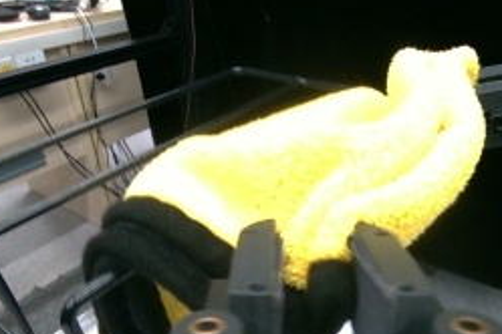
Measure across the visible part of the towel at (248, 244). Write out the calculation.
True span ~ 12.6 cm
Edges: (95, 308), (481, 149)
Span in the image = sqrt((481 - 95)**2 + (308 - 149)**2) = 417 px
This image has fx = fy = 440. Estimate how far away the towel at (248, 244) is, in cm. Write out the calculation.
Depth = focal length * true span / span in the image = 440 * 12.6 / 417 = 13.3 cm
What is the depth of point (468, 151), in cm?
13.6
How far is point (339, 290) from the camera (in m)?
0.088
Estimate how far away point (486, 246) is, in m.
1.258
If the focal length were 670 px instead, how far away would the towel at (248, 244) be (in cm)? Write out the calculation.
Depth = focal length * true span / span in the image = 670 * 12.6 / 417 = 20.2 cm
